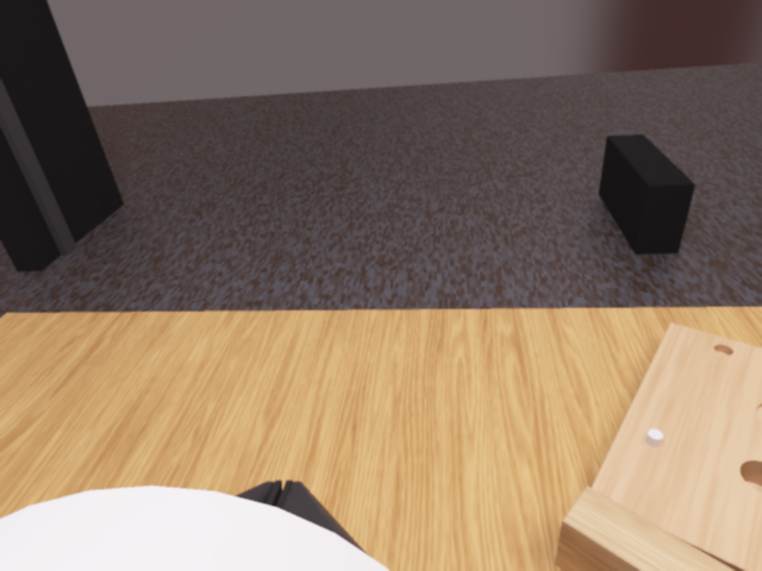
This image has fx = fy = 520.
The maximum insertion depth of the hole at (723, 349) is 0.7 centimetres.
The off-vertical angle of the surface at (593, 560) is 0 deg.
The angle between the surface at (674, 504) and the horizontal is 0 deg.
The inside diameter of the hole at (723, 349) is 1.2 centimetres.
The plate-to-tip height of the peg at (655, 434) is 0.7 centimetres.
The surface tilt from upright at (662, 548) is 90 deg.
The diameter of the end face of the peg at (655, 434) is 0.8 centimetres.
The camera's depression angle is 32 deg.
